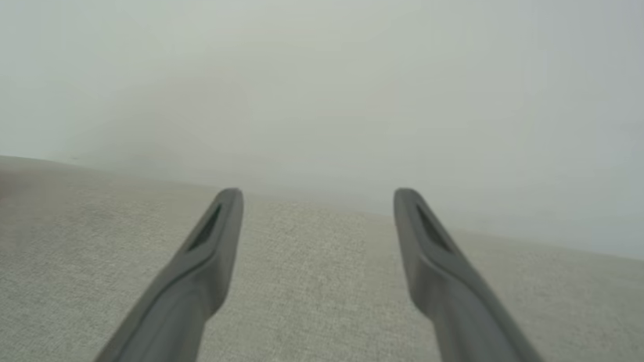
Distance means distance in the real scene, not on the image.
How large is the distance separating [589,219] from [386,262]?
0.35 m

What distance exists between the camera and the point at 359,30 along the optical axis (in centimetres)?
48.0

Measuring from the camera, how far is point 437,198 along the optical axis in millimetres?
535

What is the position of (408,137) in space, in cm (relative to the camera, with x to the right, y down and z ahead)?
(11.6, -5.8, 51.4)

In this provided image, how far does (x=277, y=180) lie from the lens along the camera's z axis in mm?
603

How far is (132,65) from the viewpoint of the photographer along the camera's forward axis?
0.60 meters

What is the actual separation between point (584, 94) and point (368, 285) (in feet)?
1.18

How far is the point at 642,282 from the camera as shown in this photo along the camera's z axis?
290mm

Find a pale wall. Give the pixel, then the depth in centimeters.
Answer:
[324, 41], 49.8 centimeters

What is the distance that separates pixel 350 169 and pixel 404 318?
33.6 cm

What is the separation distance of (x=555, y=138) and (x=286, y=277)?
1.251 feet

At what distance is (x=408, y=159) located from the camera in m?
0.53

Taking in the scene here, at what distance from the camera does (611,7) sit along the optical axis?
1.300 ft

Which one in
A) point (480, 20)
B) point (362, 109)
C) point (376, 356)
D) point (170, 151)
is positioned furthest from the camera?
point (170, 151)

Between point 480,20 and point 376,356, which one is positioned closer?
point 376,356

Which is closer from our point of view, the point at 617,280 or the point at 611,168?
the point at 617,280

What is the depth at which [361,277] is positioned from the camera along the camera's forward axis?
0.902 ft

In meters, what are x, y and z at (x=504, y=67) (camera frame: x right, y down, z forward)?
(0.214, -0.134, 0.448)
